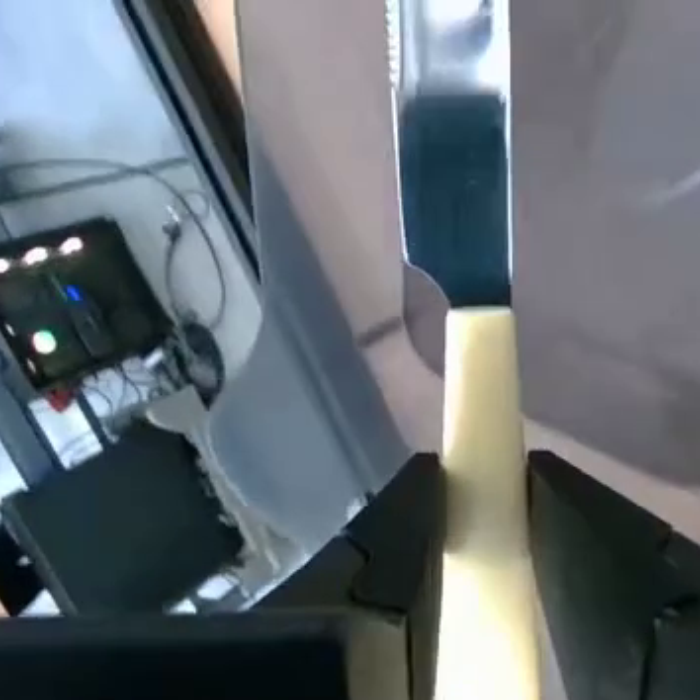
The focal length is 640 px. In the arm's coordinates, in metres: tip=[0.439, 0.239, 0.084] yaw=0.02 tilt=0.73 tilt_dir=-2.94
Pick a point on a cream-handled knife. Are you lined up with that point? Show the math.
Cream-handled knife: pixel (465, 238)
Going straight down, the gripper lands at: (679, 320)
Offset right in the image ~ -0.006 m
Offset up in the image ~ 0.039 m
Image right, in the arm's axes = (cos(yaw), sin(yaw)) = (cos(0.02), sin(0.02)) = (1.000, 0.020)
Image up, in the arm's axes = (-sin(yaw), cos(yaw)) = (-0.020, 1.000)
Move = offset right * image right + offset up * image up = -0.006 * (1.000, 0.020) + 0.039 * (-0.020, 1.000) = (-0.007, 0.039) m
Goal = tip + move = (0.439, 0.239) + (-0.007, 0.039) = (0.432, 0.278) m
Distance to move = sqrt((-0.007)**2 + 0.039**2) = 0.040 m
Lined up (within 0.02 m)? 0.040 >= 0.02, so no
